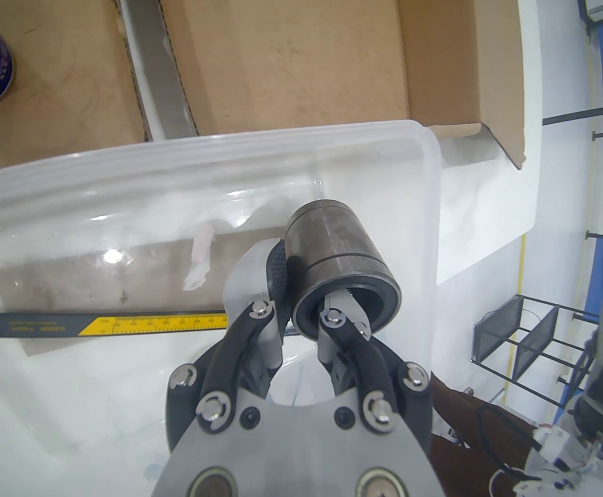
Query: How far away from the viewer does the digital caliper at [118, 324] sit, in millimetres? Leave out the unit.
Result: 146
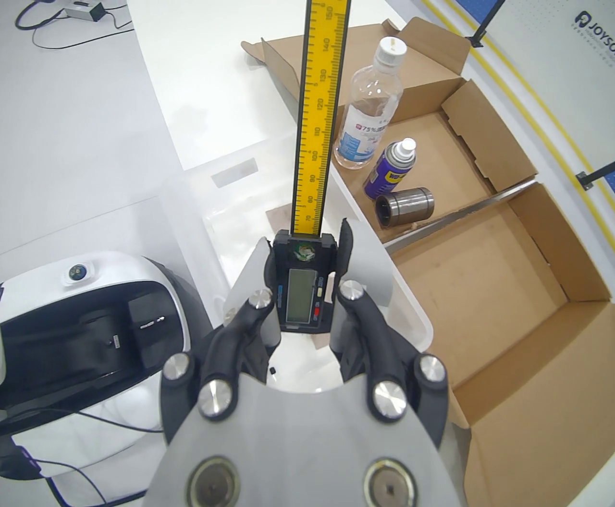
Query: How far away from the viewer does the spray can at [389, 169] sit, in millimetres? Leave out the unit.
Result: 302
